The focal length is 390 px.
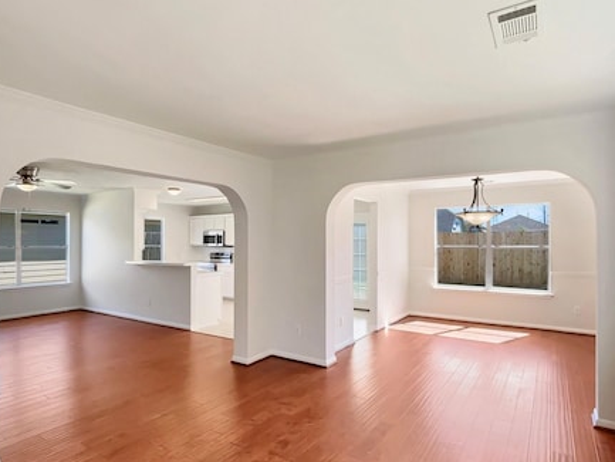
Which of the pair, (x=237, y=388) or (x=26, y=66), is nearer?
(x=26, y=66)

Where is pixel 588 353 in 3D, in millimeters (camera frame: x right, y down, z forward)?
(3812, 1690, 5393)

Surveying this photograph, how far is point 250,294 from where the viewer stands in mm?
4767

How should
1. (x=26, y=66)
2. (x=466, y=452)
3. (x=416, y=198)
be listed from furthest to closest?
(x=416, y=198)
(x=466, y=452)
(x=26, y=66)

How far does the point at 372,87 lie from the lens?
2.73m

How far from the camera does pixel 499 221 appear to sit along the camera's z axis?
753cm

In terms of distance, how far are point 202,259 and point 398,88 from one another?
8.52 meters

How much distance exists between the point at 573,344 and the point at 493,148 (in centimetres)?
395

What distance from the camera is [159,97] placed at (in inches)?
110

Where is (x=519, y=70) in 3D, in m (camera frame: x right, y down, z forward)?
(1.27, -0.96, 2.51)

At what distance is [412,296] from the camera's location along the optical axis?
8.09 m

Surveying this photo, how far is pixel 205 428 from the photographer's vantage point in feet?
9.77

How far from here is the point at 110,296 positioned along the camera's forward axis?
7772 millimetres

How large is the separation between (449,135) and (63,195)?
7.92 meters

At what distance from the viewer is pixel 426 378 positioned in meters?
4.27

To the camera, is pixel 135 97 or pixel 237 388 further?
pixel 237 388

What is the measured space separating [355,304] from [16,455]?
22.4 feet

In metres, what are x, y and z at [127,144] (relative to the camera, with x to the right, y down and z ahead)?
(-1.60, -0.75, 3.39)

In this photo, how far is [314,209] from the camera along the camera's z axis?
481 centimetres

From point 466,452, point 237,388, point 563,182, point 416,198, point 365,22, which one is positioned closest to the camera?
point 365,22

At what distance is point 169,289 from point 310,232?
11.2 feet

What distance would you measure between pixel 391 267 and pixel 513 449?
4.55 m

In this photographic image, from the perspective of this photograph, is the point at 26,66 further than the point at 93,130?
No
